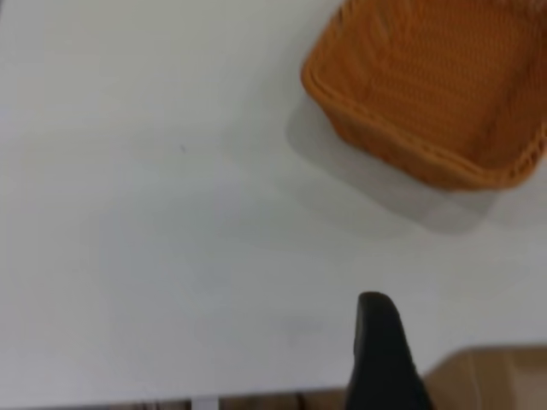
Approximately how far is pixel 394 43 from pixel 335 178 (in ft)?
0.49

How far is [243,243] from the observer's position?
46.6cm

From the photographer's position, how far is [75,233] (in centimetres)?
47.4

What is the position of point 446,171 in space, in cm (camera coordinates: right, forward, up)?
(12.4, 39.1, 3.0)

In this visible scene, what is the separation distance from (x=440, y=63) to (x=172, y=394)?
391 millimetres

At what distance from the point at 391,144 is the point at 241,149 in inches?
6.10

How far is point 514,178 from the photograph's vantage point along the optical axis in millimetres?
384

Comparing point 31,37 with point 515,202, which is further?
point 31,37

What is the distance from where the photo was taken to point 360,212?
475mm

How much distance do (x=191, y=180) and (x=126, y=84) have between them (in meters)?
0.13

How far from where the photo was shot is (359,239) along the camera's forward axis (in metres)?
0.47

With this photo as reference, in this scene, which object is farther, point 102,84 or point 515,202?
point 102,84

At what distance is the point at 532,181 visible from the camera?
1.583ft

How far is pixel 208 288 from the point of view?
0.45 m

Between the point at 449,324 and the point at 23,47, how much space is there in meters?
0.51

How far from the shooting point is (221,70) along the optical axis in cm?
54.3

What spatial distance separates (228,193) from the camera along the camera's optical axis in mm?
486

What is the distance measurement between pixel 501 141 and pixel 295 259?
0.716 ft

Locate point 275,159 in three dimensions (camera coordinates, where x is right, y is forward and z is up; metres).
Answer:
(-0.003, 0.499, 0.050)

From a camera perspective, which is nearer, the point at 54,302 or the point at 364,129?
the point at 364,129

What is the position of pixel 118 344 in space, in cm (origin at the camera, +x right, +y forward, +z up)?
(-13.3, 43.5, -11.0)

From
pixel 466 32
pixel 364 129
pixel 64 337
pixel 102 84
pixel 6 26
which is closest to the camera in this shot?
pixel 364 129

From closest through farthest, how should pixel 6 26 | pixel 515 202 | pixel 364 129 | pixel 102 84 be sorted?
pixel 364 129
pixel 515 202
pixel 102 84
pixel 6 26
